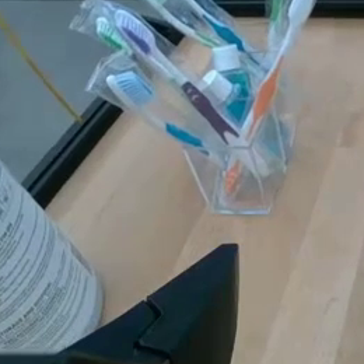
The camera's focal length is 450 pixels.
how far away is the spot at pixel (90, 343) from the camera in this shot
No need to be exact. Spell it out.
sixty-five millimetres

How far from the camera would you say the spot at pixel (98, 126) is? No need to be exact. Spell it out.
five hundred sixteen millimetres

If I'm looking through this camera, how far away is the table at (310, 308)? No need to be exact. Spell it out.
three hundred four millimetres

How far away from the viewer does the spot at pixel (187, 199) sit? No need to be exact. Spell it out.
four hundred fourteen millimetres

How far into the scene is the spot at pixel (31, 82), counting from the camera? No need to be exact. Spell it out.
two thousand five hundred ninety-three millimetres

In this image, which is closer: the spot at pixel (6, 147) or the spot at pixel (140, 108)?
the spot at pixel (140, 108)

how far the spot at pixel (215, 279) from the table at (310, 308)
No need to be exact. Spell it out.
two hundred forty-five millimetres

